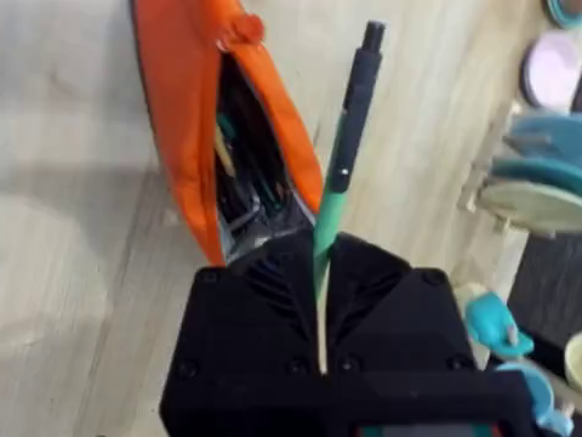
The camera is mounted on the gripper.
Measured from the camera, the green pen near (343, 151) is 17 centimetres away.
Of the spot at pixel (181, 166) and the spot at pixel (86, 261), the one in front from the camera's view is the spot at pixel (181, 166).
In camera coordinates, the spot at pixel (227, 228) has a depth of 36 centimetres.
